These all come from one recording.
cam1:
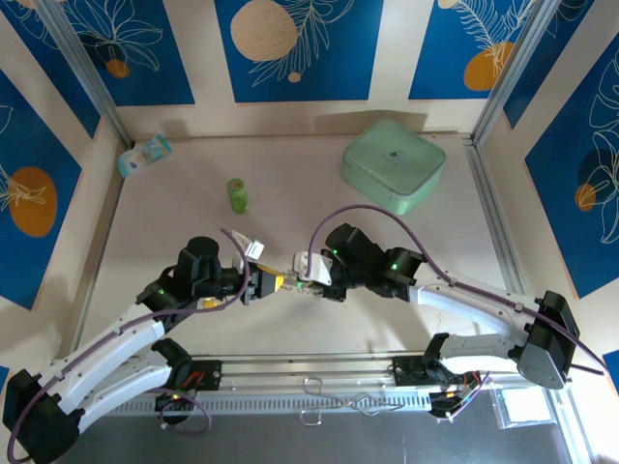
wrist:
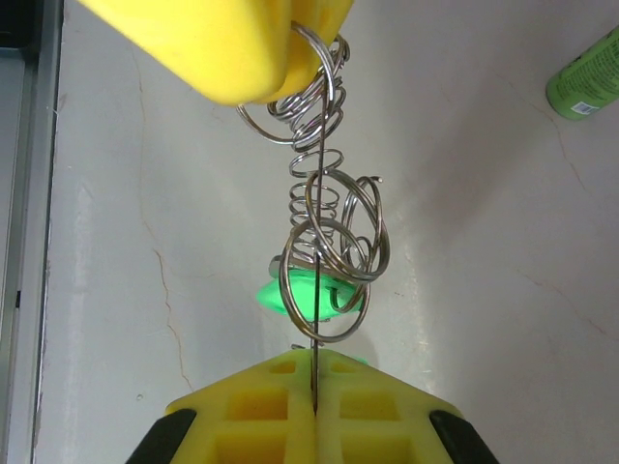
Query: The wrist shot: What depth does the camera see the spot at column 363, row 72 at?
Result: 31.5 cm
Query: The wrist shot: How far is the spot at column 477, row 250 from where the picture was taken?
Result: 29.4 cm
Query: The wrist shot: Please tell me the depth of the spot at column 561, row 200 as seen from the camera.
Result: 32.4 cm
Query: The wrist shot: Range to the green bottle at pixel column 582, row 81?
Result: 31.8 cm
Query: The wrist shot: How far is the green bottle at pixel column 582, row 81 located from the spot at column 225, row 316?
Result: 34.6 cm
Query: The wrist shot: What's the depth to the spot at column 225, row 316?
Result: 24.3 cm
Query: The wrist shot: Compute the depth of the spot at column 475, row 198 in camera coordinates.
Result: 30.6 cm
